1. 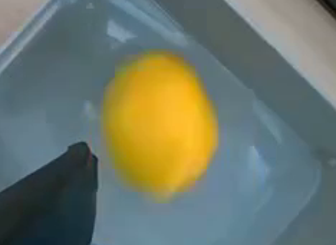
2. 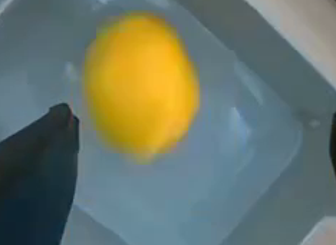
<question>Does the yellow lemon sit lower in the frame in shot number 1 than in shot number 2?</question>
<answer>yes</answer>
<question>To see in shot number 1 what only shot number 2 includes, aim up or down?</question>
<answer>down</answer>
